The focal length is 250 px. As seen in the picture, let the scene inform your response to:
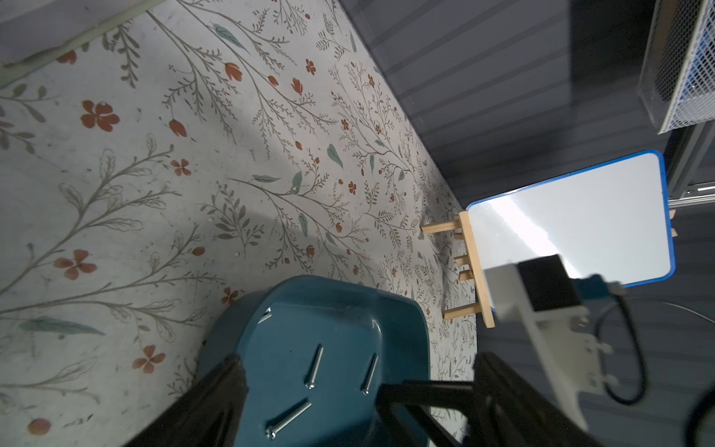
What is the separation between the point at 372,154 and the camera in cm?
37.6

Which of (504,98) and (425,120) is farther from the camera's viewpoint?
(425,120)

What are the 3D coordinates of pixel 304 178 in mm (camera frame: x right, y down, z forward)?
(-54, -43, 259)

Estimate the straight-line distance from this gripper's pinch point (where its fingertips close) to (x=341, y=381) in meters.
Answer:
0.192

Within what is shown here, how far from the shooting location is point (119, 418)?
0.131m

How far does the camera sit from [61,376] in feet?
0.389

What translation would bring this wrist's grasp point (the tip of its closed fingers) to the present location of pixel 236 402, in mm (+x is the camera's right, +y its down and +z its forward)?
(-43, 9, -6)

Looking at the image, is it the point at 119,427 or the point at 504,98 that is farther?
the point at 504,98

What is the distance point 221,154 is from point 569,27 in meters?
0.509

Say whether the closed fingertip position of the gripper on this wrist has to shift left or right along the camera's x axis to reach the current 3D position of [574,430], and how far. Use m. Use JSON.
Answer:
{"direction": "right", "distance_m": 0.052}

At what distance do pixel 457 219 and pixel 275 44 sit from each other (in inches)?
14.59

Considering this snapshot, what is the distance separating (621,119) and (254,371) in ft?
2.305

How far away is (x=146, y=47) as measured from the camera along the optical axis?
16.4 centimetres

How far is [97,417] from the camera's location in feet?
0.413

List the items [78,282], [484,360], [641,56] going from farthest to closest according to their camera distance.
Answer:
[641,56], [78,282], [484,360]

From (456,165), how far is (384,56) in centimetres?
32.1

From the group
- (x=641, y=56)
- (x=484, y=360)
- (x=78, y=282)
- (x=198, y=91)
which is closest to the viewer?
(x=484, y=360)

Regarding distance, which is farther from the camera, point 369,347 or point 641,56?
point 641,56

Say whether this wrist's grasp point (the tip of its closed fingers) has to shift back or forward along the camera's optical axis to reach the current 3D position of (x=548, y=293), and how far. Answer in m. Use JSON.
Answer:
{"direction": "forward", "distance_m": 0.046}

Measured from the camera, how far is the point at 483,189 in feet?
2.333

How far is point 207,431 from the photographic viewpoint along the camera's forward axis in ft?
0.243

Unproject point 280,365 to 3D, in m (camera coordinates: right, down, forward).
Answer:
(-0.062, 0.109, 0.206)

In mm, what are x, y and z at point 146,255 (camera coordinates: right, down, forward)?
(-126, 18, 150)

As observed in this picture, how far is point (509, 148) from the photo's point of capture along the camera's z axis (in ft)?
1.889

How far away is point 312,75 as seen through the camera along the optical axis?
29.0 cm

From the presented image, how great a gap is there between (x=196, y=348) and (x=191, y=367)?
0.035 feet

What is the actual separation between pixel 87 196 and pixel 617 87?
0.691 metres
